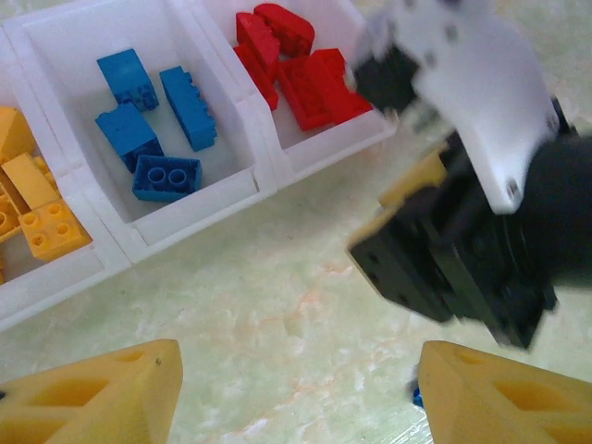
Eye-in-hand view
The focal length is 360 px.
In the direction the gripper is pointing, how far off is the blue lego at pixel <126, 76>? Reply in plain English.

Approx. 0.243m.

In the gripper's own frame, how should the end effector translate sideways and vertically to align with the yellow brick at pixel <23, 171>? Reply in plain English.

The sideways and vertical offset from the gripper's axis to the yellow brick at pixel <23, 171> is 0.201m left and 0.023m down.

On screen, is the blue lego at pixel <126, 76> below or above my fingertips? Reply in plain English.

In the picture, the blue lego at pixel <126, 76> is above the fingertips.

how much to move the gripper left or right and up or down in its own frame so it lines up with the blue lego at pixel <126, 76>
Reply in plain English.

The alignment correction needed for the blue lego at pixel <126, 76> in the gripper's own frame is 0.144m left and 0.033m up.

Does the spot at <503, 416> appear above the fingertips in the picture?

No.

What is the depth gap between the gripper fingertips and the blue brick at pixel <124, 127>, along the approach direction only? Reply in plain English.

Around 0.210m forward.

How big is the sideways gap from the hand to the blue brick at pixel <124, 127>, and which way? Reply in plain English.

I'd say 0.139m left.

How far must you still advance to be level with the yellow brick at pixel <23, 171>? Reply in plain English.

About 0.172m, forward only.

